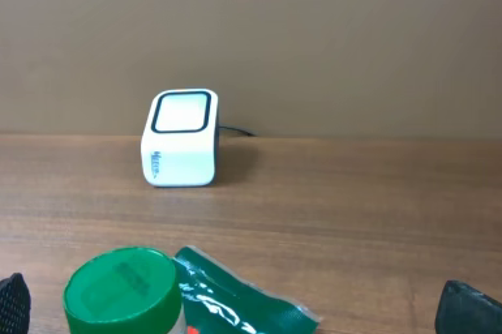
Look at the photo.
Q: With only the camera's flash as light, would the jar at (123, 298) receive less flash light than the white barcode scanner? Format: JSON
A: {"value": "no"}
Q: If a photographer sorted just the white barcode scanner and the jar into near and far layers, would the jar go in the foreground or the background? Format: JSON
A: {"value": "the foreground"}
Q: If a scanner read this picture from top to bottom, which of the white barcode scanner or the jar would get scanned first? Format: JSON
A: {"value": "the white barcode scanner"}
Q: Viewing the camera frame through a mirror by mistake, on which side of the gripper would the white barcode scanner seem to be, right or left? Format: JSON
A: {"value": "right"}
